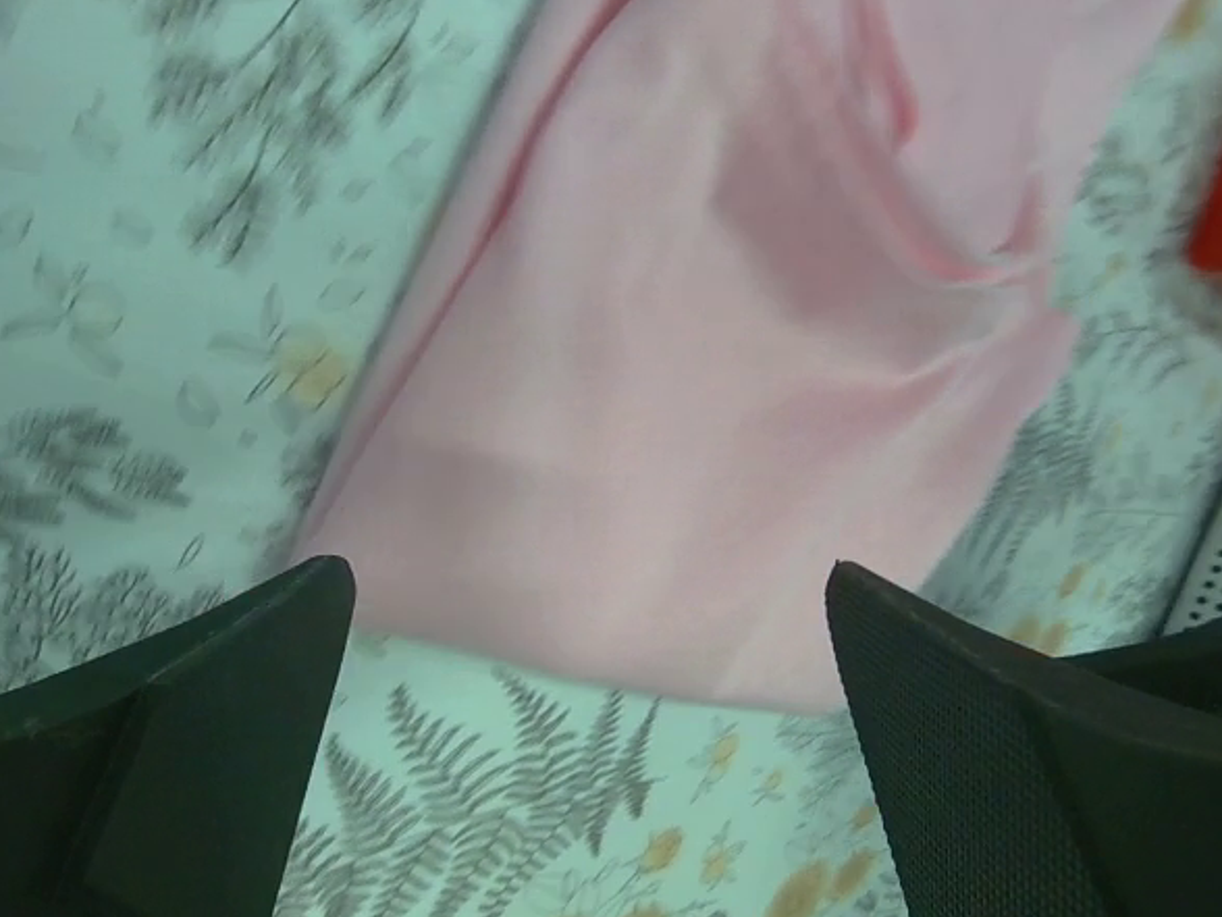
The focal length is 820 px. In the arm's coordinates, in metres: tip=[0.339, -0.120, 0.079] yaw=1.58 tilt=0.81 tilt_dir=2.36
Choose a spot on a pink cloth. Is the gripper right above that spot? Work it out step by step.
Pink cloth: at (724, 339)
Going straight down, the gripper lands at: (431, 486)
Gap right in the image ≈ 0.090 m
Gap up in the image ≈ 0.027 m
Image right, in the arm's axes = (cos(yaw), sin(yaw)) = (cos(1.58), sin(1.58)) = (-0.009, 1.000)
Image up, in the arm's axes = (-sin(yaw), cos(yaw)) = (-1.000, -0.009)
Move = gap right * image right + gap up * image up = 0.090 * (-0.009, 1.000) + 0.027 * (-1.000, -0.009) = (-0.028, 0.090) m
New position = tip + move = (0.339, -0.120) + (-0.028, 0.090) = (0.311, -0.030) m
Length of the move = sqrt((-0.028)^2 + 0.090^2) = 0.094 m
Lined up (within 0.02 m)? 0.094 >= 0.02, so no
